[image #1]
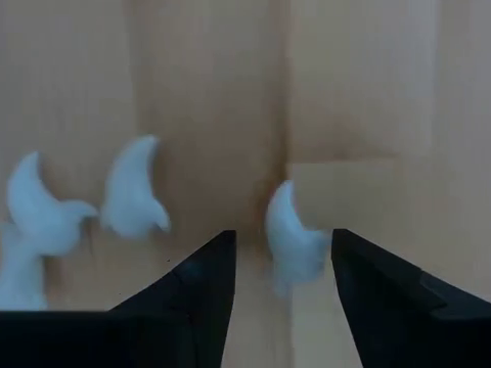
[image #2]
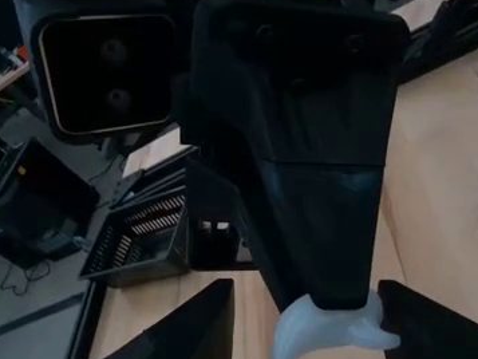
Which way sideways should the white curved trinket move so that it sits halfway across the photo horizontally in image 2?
Left.
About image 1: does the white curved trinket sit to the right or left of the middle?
Left.
